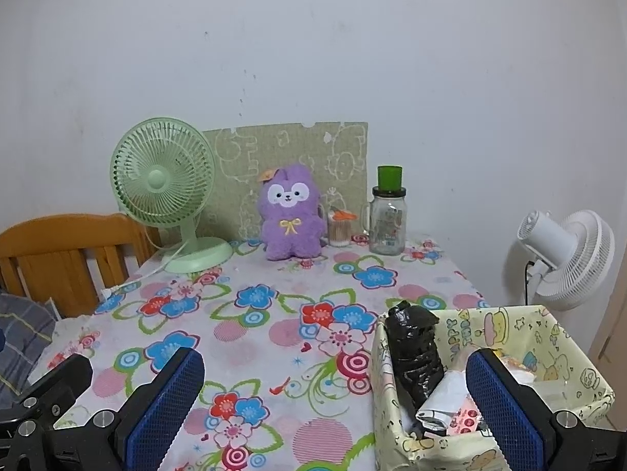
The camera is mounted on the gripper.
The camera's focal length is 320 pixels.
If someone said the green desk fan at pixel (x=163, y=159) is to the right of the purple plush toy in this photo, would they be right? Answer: No
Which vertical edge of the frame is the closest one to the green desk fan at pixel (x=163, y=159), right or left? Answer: Left
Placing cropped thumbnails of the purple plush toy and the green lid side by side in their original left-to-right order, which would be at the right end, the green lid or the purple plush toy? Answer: The green lid
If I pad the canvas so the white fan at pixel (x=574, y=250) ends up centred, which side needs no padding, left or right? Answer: Left
